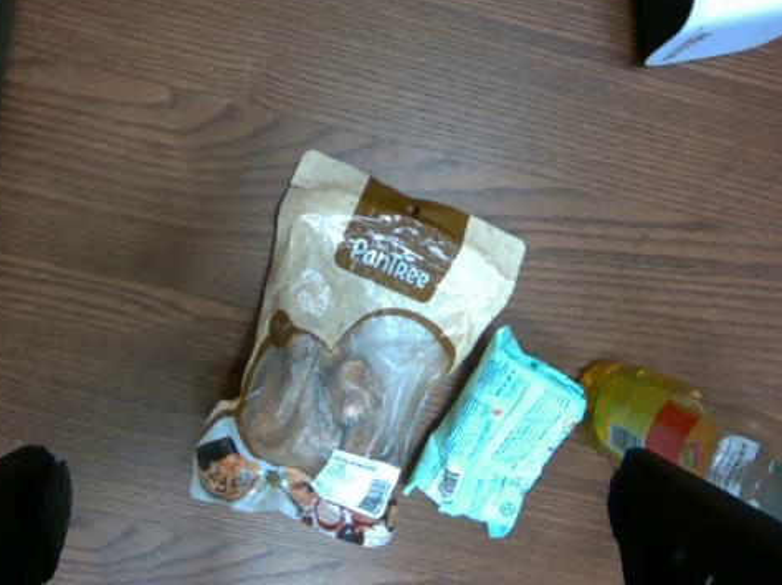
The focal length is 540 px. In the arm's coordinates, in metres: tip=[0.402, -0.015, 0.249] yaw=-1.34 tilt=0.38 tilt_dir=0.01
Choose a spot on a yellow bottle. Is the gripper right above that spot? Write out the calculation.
Yellow bottle: pixel (724, 442)
Spot straight below the gripper: (285, 314)
Gap right in the picture ≈ 0.203 m
Gap up in the picture ≈ -0.048 m
Picture right, in the arm's axes = (cos(yaw), sin(yaw)) = (cos(-1.34), sin(-1.34)) = (0.229, -0.973)
Picture up, in the arm's axes = (-sin(yaw), cos(yaw)) = (0.973, 0.229)
Move = gap right × picture right + gap up × picture up = 0.203 × (0.229, -0.973) + (-0.048) × (0.973, 0.229) = (0.000, -0.209) m
New position = tip + move = (0.402, -0.015) + (0.000, -0.209) = (0.402, -0.224) m
Distance to move = √(0.000² + (-0.209)²) = 0.209 m
Lined up (within 0.02 m)? 0.209 ≥ 0.02, so no
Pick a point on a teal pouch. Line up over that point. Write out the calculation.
Teal pouch: pixel (519, 409)
Spot straight below the gripper: (285, 314)
Gap right in the picture ≈ 0.147 m
Gap up in the picture ≈ -0.059 m
Picture right, in the arm's axes = (cos(yaw), sin(yaw)) = (cos(-1.34), sin(-1.34)) = (0.229, -0.973)
Picture up, in the arm's axes = (-sin(yaw), cos(yaw)) = (0.973, 0.229)
Move = gap right × picture right + gap up × picture up = 0.147 × (0.229, -0.973) + (-0.059) × (0.973, 0.229) = (-0.024, -0.157) m
New position = tip + move = (0.402, -0.015) + (-0.024, -0.157) = (0.378, -0.172) m
Distance to move = √((-0.024)² + (-0.157)²) = 0.159 m
Lined up already (within 0.02 m)? 0.159 ≥ 0.02, so no
